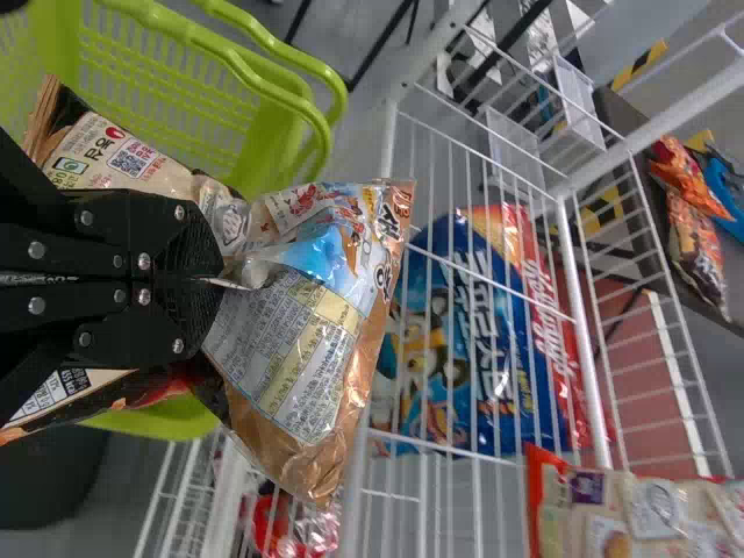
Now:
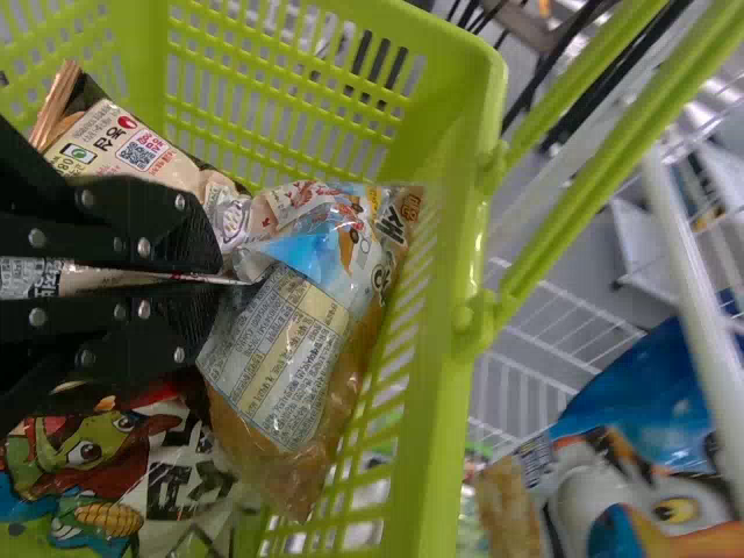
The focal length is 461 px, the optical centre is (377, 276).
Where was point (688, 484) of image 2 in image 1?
[418, 318]
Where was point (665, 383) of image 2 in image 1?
[415, 267]
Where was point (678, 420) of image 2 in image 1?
[417, 286]
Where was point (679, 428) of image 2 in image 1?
[417, 290]
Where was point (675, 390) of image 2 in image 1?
[418, 270]
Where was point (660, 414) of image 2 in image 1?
[411, 284]
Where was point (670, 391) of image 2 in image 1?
[416, 271]
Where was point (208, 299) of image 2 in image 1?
on the gripper
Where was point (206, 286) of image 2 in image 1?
on the gripper
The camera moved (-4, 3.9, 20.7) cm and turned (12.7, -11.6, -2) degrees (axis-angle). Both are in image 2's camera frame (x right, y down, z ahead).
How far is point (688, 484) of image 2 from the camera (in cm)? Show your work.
Same point in image 1: (418, 318)
Lens distortion: small
Corrected for the turn = (418, 318) rotated by (-12.7, 11.6, 2) degrees = (516, 433)
Disparity in x = 516 - 688 = -172 px
Pixels from centre = 516 - 377 = 139 px
Depth = (focal length * move right - pixels from centre * move ahead) / disparity = (461 * (-4) - 139 * 20.7) / (-172) = (-1844 - 2877.3) / (-172) = -4721.3 / (-172) = 27.4 cm
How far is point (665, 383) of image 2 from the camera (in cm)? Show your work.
Same point in image 1: (415, 267)
Lens distortion: small
Corrected for the turn = (415, 267) rotated by (-12.7, 11.6, 2) degrees = (513, 376)
Disparity in x = 513 - 665 = -152 px
Pixels from centre = 513 - 377 = 136 px
Depth = (focal length * move right - pixels from centre * move ahead) / disparity = (461 * (-4) - 136 * 20.7) / (-152) = (-1844 - 2815.2) / (-152) = -4659.2 / (-152) = 30.7 cm
